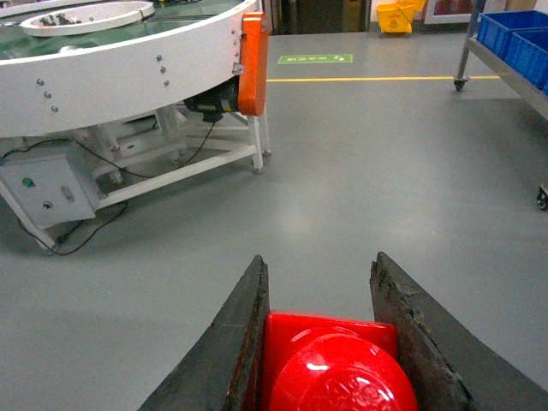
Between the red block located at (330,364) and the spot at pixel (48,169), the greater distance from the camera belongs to the spot at pixel (48,169).
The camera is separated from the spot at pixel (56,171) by one hundred thirty-seven centimetres.
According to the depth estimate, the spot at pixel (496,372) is six centimetres from the camera.
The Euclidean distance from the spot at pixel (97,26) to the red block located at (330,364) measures one hundred ninety-one centimetres.
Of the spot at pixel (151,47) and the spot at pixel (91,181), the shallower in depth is the spot at pixel (151,47).
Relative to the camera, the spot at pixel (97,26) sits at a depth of one hundred fifty-four centimetres.
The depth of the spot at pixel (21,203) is one hundred forty-three centimetres.
